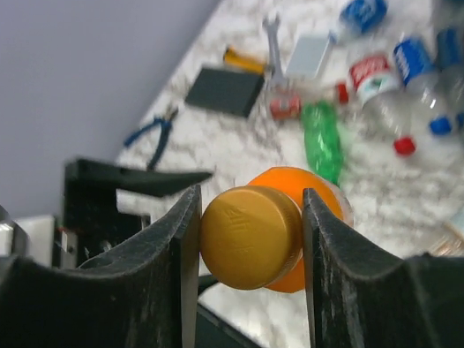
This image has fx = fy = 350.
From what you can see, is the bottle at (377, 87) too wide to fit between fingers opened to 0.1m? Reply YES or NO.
NO.
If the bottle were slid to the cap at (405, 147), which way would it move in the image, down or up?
Down.
